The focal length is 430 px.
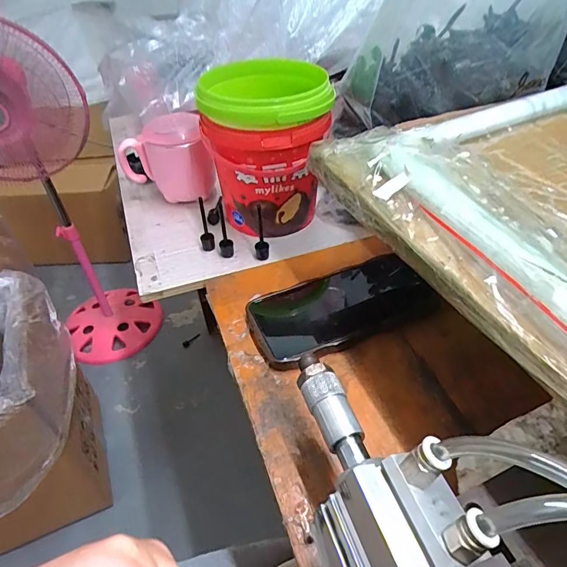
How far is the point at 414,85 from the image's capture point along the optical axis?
384 millimetres

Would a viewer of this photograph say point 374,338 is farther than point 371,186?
Yes

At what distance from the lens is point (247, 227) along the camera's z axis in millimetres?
489

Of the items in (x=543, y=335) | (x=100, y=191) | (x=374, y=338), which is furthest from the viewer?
(x=100, y=191)

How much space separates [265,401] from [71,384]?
26.55 inches

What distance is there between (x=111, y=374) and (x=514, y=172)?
1198mm

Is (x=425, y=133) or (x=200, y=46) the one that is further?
(x=200, y=46)

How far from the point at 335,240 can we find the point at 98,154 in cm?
130.2

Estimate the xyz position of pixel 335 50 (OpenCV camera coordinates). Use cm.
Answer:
(6.4, -28.8, 52.9)

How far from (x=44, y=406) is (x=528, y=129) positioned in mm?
739

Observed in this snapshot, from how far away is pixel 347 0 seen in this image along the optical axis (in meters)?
0.498

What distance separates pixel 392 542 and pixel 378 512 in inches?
0.47

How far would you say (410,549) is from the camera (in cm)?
17.9

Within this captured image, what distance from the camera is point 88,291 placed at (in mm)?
1444

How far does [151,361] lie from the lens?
1247 millimetres

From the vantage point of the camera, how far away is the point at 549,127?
34.3 cm

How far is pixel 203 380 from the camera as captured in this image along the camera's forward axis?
1.203 m

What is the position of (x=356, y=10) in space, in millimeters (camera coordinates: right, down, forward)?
(85, -320, 500)

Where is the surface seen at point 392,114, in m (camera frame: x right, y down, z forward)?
(0.103, -0.158, 0.401)

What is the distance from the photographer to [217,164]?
450 mm

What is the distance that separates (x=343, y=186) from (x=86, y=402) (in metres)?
0.934

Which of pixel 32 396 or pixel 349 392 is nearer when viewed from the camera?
pixel 349 392

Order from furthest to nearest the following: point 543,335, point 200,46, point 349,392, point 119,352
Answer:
1. point 119,352
2. point 200,46
3. point 349,392
4. point 543,335
